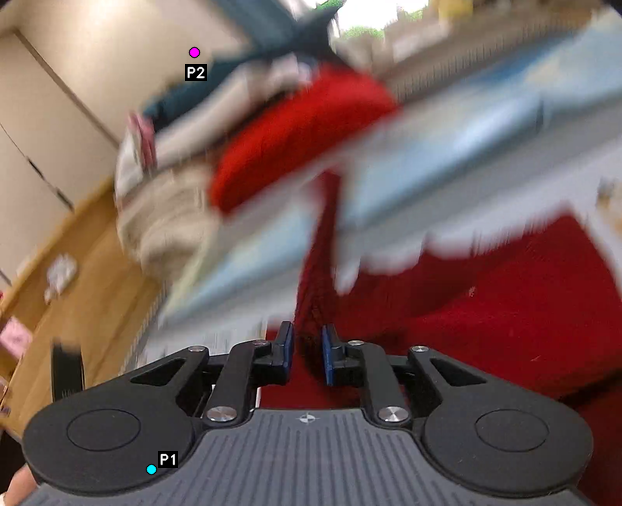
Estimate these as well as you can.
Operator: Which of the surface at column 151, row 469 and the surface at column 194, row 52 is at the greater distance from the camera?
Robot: The surface at column 194, row 52 is more distant.
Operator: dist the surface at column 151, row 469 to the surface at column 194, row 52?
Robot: My estimate is 1.387 meters.
